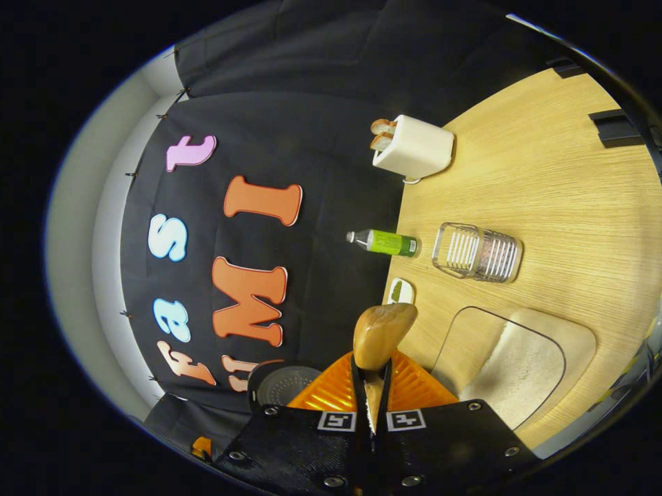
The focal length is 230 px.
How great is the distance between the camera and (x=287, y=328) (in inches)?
32.68

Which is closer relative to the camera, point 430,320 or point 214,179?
point 430,320

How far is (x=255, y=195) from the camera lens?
2.532ft

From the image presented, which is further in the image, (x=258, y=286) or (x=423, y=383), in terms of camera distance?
(x=258, y=286)

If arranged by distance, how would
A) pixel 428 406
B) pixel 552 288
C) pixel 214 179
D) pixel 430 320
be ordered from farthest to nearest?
pixel 214 179, pixel 430 320, pixel 552 288, pixel 428 406

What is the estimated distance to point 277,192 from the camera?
2.548ft

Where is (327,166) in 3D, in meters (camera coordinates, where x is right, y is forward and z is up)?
(-0.021, 0.777, 0.346)

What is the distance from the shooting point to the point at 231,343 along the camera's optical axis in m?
0.820

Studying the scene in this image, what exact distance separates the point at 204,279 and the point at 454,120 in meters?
1.052

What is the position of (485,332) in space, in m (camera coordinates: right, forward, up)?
(0.244, 0.267, -0.157)

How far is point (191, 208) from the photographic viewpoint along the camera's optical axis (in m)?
0.755

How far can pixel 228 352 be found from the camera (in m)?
0.824

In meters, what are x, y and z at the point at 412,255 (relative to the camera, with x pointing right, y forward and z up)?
(0.228, 0.588, -0.025)

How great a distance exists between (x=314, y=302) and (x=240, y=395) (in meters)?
0.802

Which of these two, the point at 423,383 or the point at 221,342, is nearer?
the point at 423,383

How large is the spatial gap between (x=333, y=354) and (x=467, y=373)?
2.270 feet

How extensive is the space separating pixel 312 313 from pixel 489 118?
90.6 cm

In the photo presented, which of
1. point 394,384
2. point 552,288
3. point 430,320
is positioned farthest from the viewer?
point 430,320

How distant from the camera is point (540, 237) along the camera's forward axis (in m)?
0.200

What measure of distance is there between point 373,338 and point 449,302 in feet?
1.262

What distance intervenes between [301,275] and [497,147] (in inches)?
29.64

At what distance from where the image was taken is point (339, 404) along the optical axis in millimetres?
75

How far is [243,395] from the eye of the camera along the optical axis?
2.837 feet
